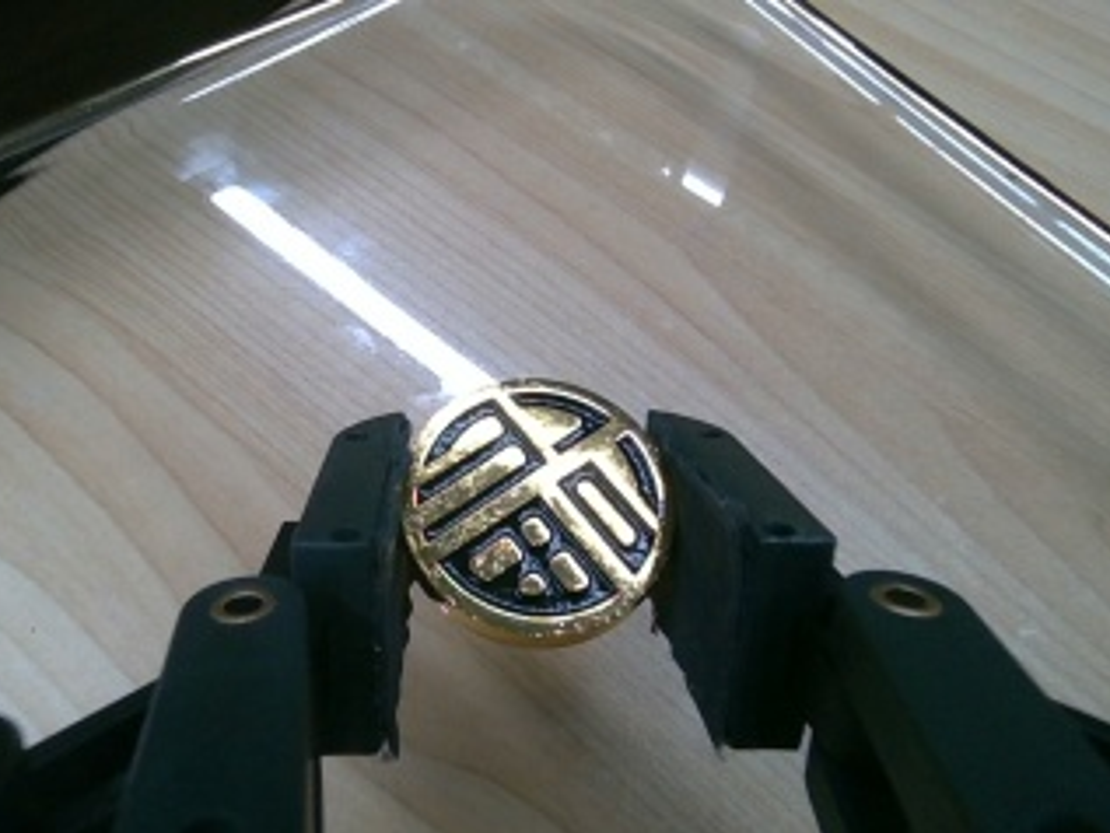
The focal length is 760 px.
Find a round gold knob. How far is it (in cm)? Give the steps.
Location: (537, 491)
Edges: (535, 383), (535, 642)
Span in the image = 642 - 383 = 259 px
True span ≈ 3.3 cm
Depth = focal length * true span / span in the image = 760 * 3.3 / 259 = 9.7 cm
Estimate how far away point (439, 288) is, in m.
0.16
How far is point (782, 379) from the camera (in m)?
0.16
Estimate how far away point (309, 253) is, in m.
0.17
